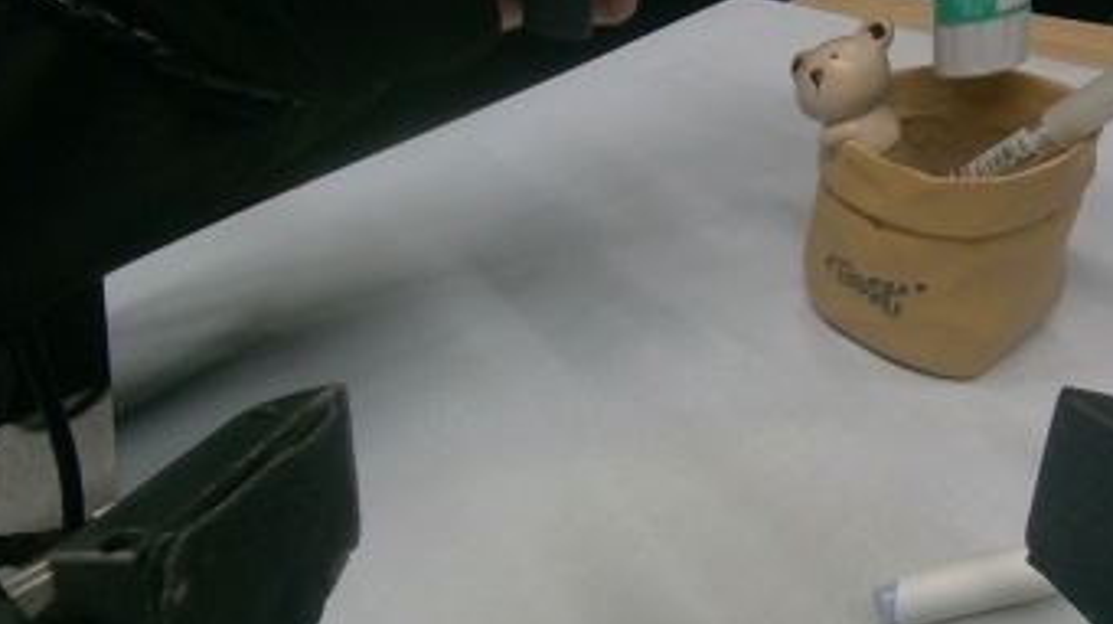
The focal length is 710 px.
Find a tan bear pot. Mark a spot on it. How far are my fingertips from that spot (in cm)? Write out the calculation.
Where the fingertips would meet: at (675, 416), depth ≈ 11.2 cm
Tan bear pot: at (935, 253), depth ≈ 20.6 cm
Forward = object depth − fingertip depth = 20.6 − 11.2 = 9.4 cm
Right of the fingertips ≈ 8.3 cm
Down from the fingertips ≈ -4.2 cm
Straight-line distance = √(forward² + right² + down²) = √(9.4² + 8.3² + (-4.2)²) = 13.2 cm
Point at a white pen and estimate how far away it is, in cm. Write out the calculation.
Pixel: (974, 586)
Edge pixels: (957, 562), (969, 613)
Size in the image = √((969 − 957)² + (613 − 562)²) = 52 px
Real size ≈ 1.3 cm
Depth = focal length × real size / size in the image = 710 × 1.3 / 52 = 17.8 cm
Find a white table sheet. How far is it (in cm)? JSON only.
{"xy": [660, 468], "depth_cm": 23.7}
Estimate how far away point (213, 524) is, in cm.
6.1
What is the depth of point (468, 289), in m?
0.339
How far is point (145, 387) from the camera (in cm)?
33.5
